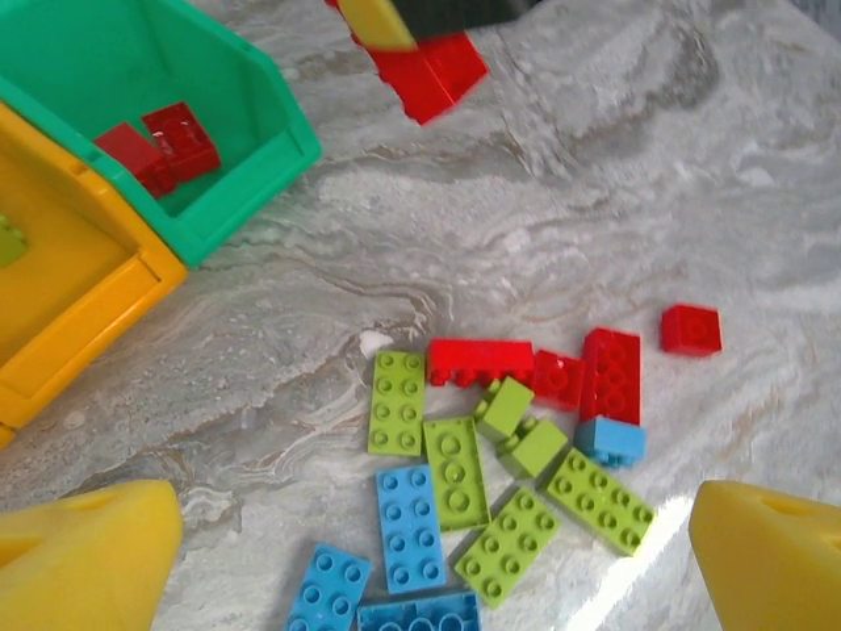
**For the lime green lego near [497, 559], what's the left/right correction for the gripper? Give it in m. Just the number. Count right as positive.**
0.037

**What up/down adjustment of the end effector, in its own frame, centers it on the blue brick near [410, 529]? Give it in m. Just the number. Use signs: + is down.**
0.156

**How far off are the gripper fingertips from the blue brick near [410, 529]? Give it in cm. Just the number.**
20.7

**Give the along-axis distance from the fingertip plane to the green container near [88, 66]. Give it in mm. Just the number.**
320

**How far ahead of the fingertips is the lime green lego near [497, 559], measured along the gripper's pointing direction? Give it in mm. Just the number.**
136

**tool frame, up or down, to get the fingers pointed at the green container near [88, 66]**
up

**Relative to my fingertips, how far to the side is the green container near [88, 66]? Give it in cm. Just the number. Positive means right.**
-23.8

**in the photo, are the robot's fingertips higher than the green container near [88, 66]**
no

